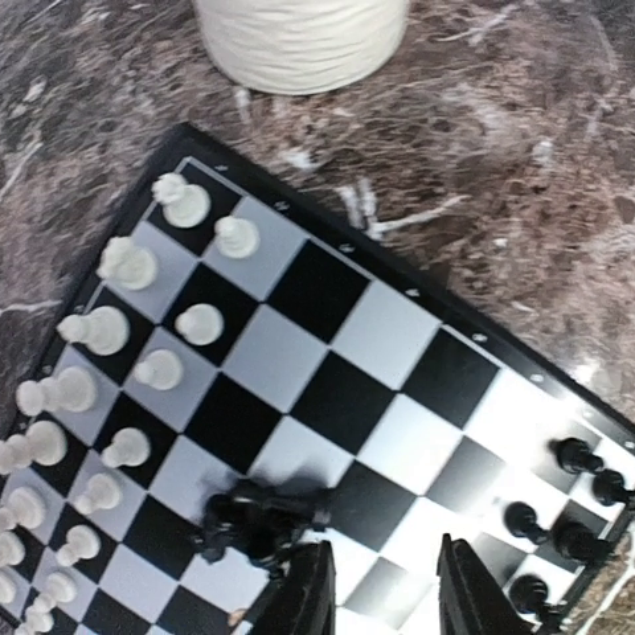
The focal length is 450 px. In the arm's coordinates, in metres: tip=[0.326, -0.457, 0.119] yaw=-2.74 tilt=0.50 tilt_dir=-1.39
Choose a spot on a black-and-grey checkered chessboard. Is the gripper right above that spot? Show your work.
Black-and-grey checkered chessboard: pixel (351, 376)
Where the gripper would land: (361, 468)
Gap right in the picture ≈ -0.004 m
Gap up in the picture ≈ 0.037 m
Picture right, in the arm's axes = (cos(yaw), sin(yaw)) = (cos(-2.74), sin(-2.74)) = (-0.920, -0.391)
Picture up, in the arm's axes = (-sin(yaw), cos(yaw)) = (0.391, -0.920)
Move = gap right × picture right + gap up × picture up = -0.004 × (-0.920, -0.391) + 0.037 × (0.391, -0.920) = (0.018, -0.032) m
Goal = tip + move = (0.326, -0.457) + (0.018, -0.032) = (0.344, -0.489) m
Length of the move = √(0.018² + (-0.032)²) = 0.037 m
Lined up (within 0.02 m)? 0.037 ≥ 0.02, so no
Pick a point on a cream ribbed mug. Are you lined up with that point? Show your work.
Cream ribbed mug: pixel (283, 46)
Where the gripper would land: (361, 468)
Gap right in the picture ≈ -0.030 m
Gap up in the picture ≈ 0.166 m
Picture right, in the arm's axes = (cos(yaw), sin(yaw)) = (cos(-2.74), sin(-2.74)) = (-0.920, -0.391)
Picture up, in the arm's axes = (-sin(yaw), cos(yaw)) = (0.391, -0.920)
Move = gap right × picture right + gap up × picture up = -0.030 × (-0.920, -0.391) + 0.166 × (0.391, -0.920) = (0.093, -0.141) m
Goal = tip + move = (0.326, -0.457) + (0.093, -0.141) = (0.419, -0.598) m
Length of the move = √(0.093² + (-0.141)²) = 0.169 m
Lined up (within 0.02 m)? 0.169 ≥ 0.02, so no
